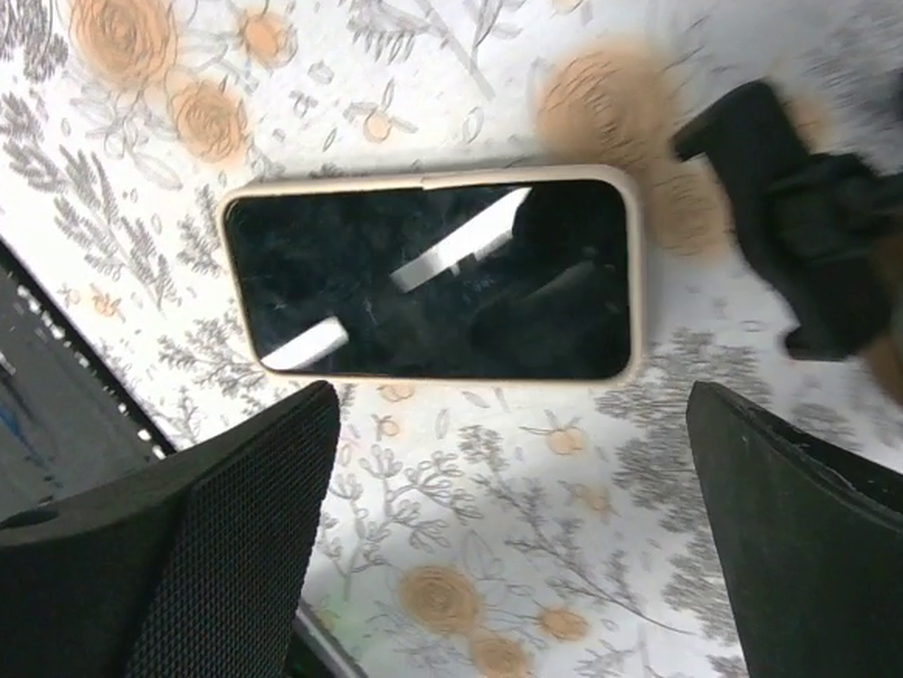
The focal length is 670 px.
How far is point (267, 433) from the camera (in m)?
0.108
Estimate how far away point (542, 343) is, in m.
0.232
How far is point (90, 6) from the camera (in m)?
0.233
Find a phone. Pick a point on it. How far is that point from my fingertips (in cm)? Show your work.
Where the fingertips would meet: at (514, 396), depth ≈ 14.9 cm
Phone: at (455, 278), depth ≈ 23.0 cm
Forward = object depth - fingertip depth = 23.0 - 14.9 = 8.1 cm
Right of the fingertips ≈ -2.1 cm
Down from the fingertips ≈ -3.0 cm
Distance = √(forward² + right² + down²) = √(8.1² + (-2.1)² + (-3.0)²) = 8.9 cm
